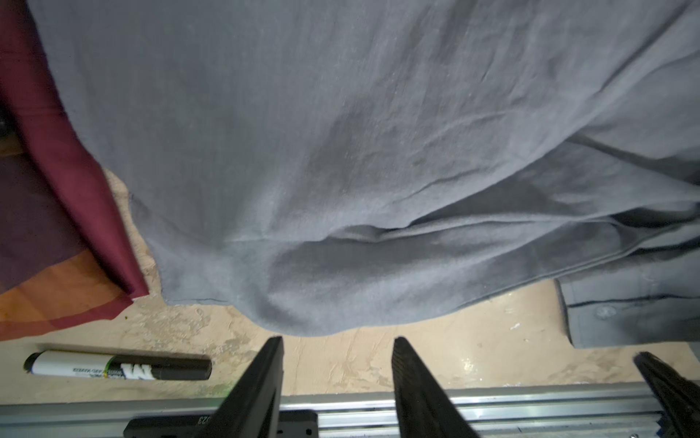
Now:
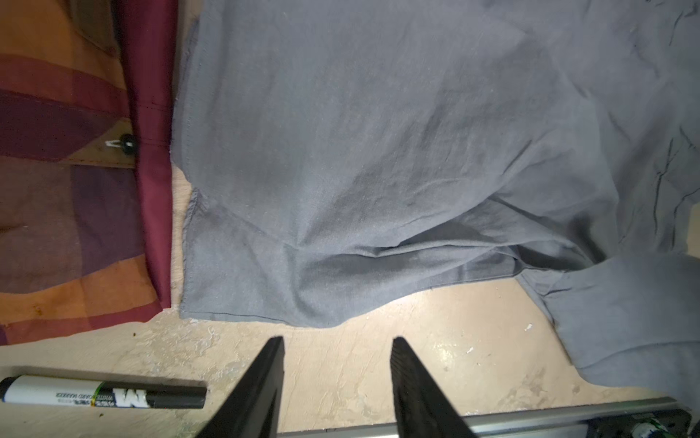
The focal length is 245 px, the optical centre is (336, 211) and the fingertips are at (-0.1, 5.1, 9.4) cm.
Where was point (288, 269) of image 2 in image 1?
[245, 270]
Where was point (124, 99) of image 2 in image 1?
out of view
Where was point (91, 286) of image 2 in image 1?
[32, 294]
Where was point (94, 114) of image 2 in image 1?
out of view
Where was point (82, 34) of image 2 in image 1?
out of view
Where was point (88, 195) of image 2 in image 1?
out of view
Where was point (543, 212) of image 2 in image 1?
[673, 151]
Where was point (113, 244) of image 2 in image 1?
[28, 251]
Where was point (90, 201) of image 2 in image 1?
out of view
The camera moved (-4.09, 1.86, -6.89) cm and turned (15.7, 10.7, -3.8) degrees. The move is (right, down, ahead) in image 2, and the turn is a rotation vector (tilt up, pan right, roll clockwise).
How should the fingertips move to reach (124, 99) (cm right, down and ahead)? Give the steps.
Same point in image 1: out of view, so can't triangulate
Depth by eye ≈ 15.2 cm
Right of the camera ≈ -13.1 cm
Down from the camera ≈ -6.5 cm
Offset = (right, down, depth) - fingertips = (-13.1, -6.5, 15.2) - (-0.1, 5.1, 9.4) = (-13.0, -11.6, 5.8) cm
Between the fingers? no
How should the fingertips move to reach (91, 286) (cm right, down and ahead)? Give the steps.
Same point in image 1: (32, 294)
Lens distortion: small
With the camera's turn undone = (32, 294) rotated by (-15.7, -10.7, 3.8) degrees = (-212, 394)
Disparity in x = -212 - 91 = -303 px
Pixels from centre = -212 - 336 = -548 px
Depth = (focal length · move right - pixels from centre · move ahead) / disparity = (245 · (-4.09) - (-548) · (-6.89)) / (-303) = (-1002.05 - 3775.72) / (-303) = -4777.77 / (-303) = 15.8 cm
Right of the camera ≈ -15.8 cm
Down from the camera ≈ 4.5 cm
Offset = (right, down, depth) - fingertips = (-15.8, 4.5, 15.8) - (-0.1, 5.1, 9.4) = (-15.7, -0.6, 6.4) cm
Between the fingers? no
